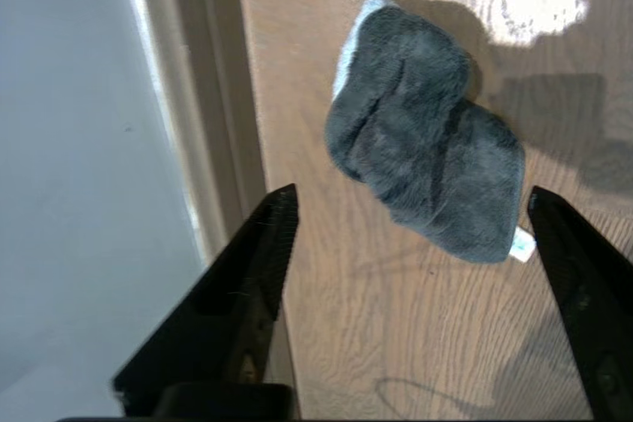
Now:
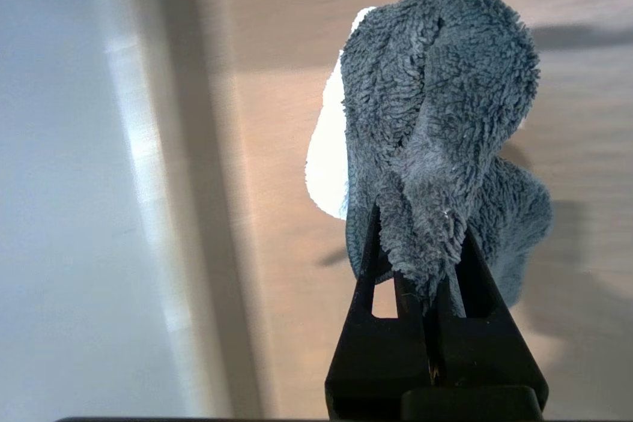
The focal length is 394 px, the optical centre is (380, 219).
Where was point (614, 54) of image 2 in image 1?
out of view
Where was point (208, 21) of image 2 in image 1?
out of view
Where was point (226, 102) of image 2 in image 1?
out of view
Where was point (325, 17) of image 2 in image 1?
out of view
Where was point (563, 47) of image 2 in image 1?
out of view
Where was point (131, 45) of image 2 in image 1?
out of view
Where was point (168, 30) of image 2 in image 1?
out of view
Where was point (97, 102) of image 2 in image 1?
out of view
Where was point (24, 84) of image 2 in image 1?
out of view
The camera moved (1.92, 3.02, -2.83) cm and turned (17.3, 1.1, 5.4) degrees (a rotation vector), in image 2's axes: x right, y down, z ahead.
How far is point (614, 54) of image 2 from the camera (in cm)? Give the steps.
In image 1: out of view, so can't triangulate
Depth by eye ≈ 22.5 cm
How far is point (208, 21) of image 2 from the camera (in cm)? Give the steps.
In image 1: out of view, so can't triangulate
Depth by eye ≈ 29.7 cm
